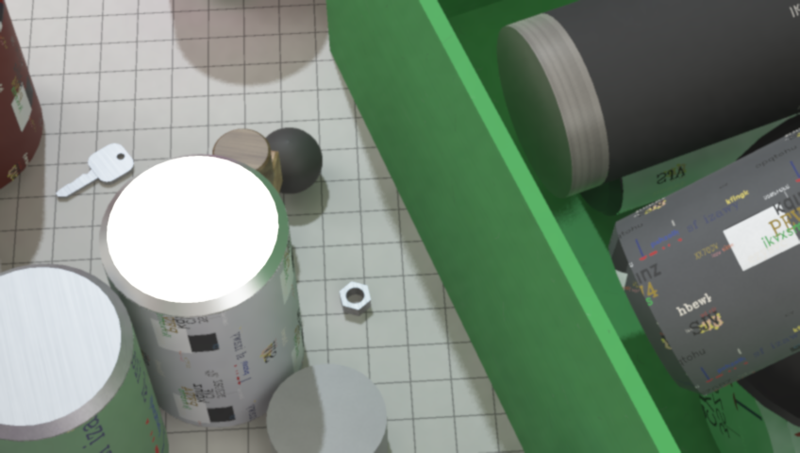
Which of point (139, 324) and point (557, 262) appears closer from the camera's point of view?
point (557, 262)

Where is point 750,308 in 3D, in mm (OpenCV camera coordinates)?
(117, 27, 537)

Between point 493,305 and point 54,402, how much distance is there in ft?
0.594

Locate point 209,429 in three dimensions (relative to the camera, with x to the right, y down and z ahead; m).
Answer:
(-0.083, 0.088, 0.700)

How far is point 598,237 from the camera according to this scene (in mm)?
746

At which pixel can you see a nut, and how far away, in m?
[352,291], 0.731 m

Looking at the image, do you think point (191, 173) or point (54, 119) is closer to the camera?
point (191, 173)

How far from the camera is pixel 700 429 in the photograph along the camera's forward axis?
0.695 metres

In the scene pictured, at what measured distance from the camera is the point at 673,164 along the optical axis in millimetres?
711

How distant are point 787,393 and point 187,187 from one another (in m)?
0.243

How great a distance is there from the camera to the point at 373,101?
74.8cm

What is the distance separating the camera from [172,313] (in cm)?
60.9

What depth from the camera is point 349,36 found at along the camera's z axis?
0.749m

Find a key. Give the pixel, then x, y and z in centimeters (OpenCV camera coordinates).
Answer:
[102, 170], at (-14.2, -2.7, 76.7)

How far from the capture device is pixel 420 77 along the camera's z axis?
25.40 inches

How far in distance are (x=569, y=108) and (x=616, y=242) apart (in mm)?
56

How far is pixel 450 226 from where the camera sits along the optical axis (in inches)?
26.88

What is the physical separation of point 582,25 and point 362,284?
0.186 metres
